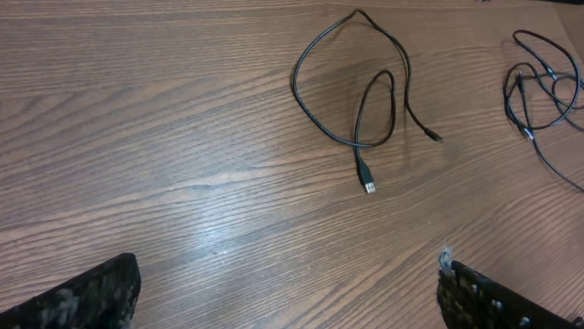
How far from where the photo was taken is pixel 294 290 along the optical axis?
34.2 centimetres

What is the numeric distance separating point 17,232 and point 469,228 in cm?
54.2

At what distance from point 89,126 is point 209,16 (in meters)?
0.20

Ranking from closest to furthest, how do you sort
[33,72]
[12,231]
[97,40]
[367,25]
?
[12,231]
[33,72]
[97,40]
[367,25]

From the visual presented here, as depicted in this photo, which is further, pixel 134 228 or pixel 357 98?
pixel 357 98

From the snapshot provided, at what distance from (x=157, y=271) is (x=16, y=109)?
0.683ft

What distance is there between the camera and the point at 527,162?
54.1 centimetres

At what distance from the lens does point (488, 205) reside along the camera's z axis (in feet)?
1.57

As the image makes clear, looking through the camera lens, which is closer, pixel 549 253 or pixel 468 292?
pixel 468 292

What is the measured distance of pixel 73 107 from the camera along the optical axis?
0.31 metres

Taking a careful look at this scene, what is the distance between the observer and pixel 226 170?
0.35 m

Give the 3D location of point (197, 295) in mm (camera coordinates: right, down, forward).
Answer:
(-95, 132, 307)

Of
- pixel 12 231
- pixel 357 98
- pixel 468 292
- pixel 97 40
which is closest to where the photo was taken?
pixel 468 292

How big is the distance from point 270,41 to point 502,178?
0.44 metres

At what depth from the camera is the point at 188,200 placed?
329 millimetres

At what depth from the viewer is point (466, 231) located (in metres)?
0.45

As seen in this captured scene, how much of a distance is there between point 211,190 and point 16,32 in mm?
256

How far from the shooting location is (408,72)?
1.629 ft

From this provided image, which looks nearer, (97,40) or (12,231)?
(12,231)

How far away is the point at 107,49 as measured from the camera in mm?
342

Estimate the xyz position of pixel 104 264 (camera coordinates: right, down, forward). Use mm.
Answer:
(-50, 26, 81)

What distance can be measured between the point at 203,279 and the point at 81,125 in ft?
0.66

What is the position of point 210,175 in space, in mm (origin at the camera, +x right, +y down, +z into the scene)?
(-91, 13, 343)
